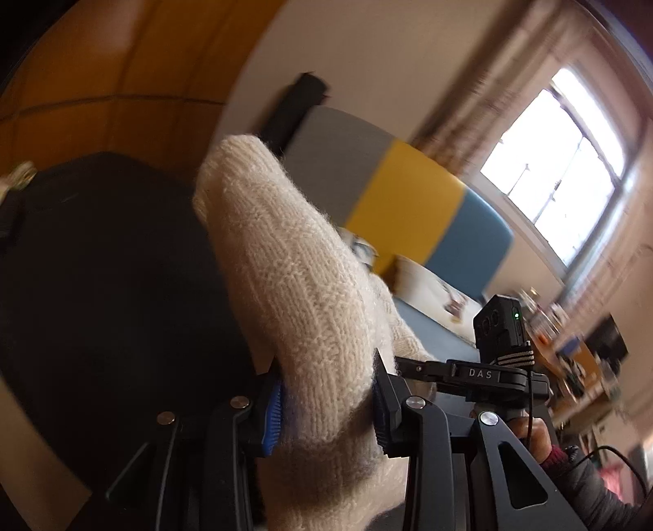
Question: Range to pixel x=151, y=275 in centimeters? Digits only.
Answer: 28.5

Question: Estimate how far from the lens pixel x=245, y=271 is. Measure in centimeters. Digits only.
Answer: 11.0

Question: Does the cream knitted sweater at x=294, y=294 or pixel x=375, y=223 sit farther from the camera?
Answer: pixel x=375, y=223

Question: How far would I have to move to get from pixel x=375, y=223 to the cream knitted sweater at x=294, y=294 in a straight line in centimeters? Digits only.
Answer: 99.0

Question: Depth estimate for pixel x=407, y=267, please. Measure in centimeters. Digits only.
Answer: 98.9

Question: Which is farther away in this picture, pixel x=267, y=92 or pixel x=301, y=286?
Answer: pixel x=267, y=92

